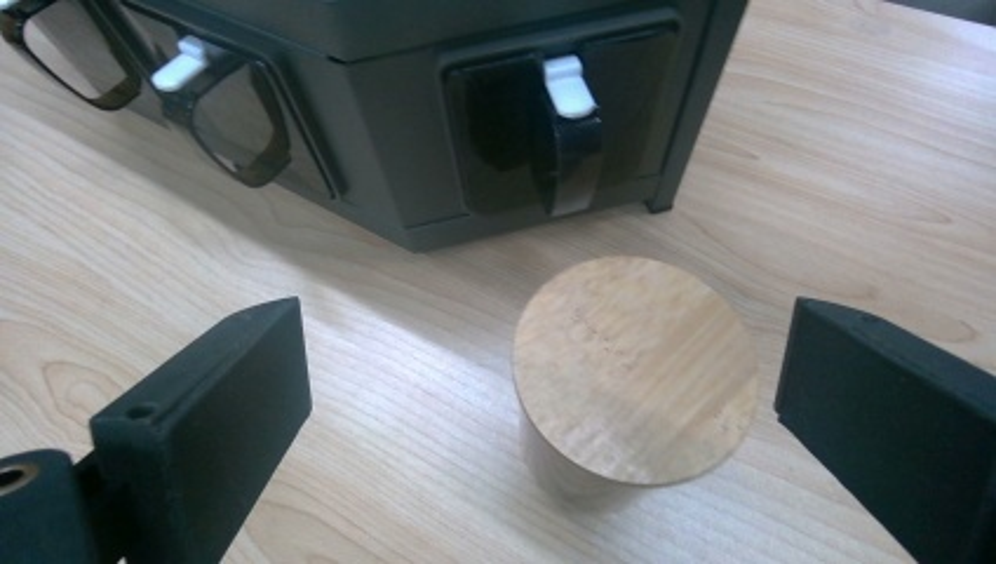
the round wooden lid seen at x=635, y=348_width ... 2.4 inches
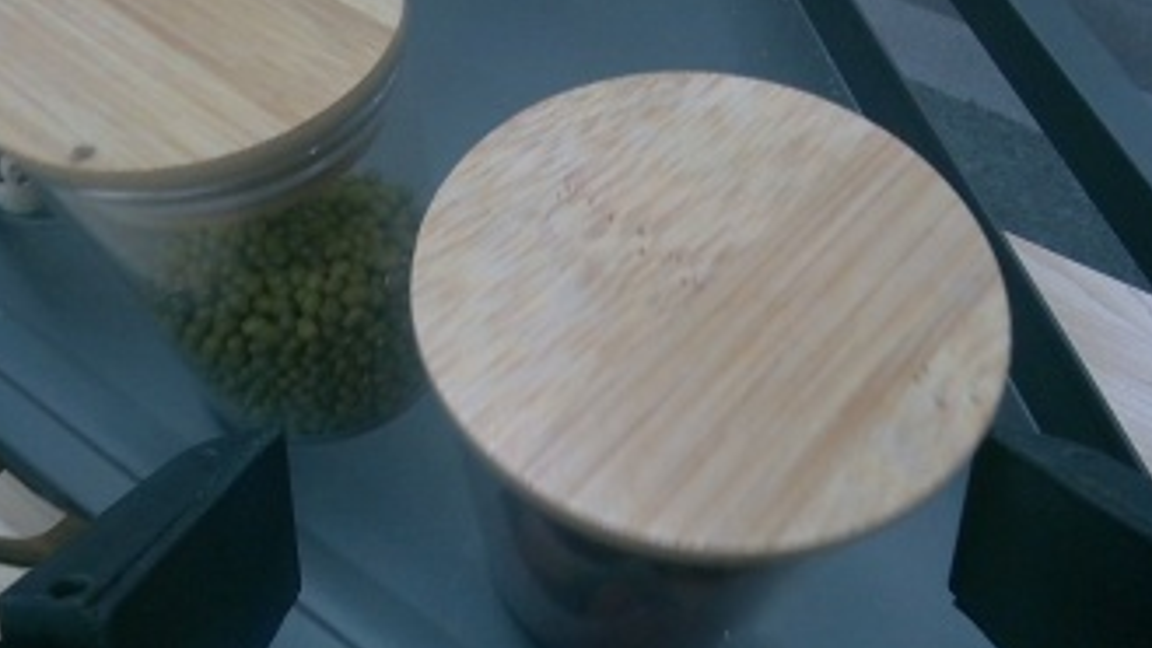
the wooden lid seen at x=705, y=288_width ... 2.5 inches
